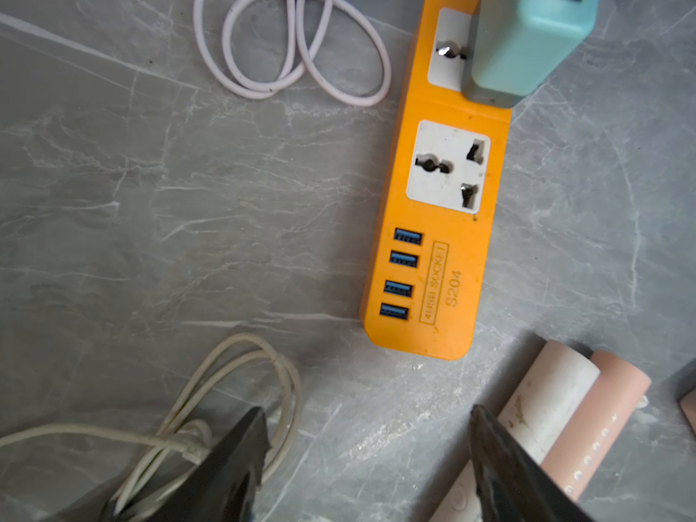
If this photo were flipped horizontally, would the teal charger block @ 526,45 appear on the left or right side of the gripper?
(A) right
(B) left
-> (B) left
In the camera image, if the gripper moves a little to the left, is it moving toward or away from the teal charger block @ 526,45?
(A) away from
(B) toward
-> (A) away from
Does a band rising from the image's bottom edge touch the power strip before it touches the teal charger block @ 526,45?
(A) no
(B) yes
-> (B) yes
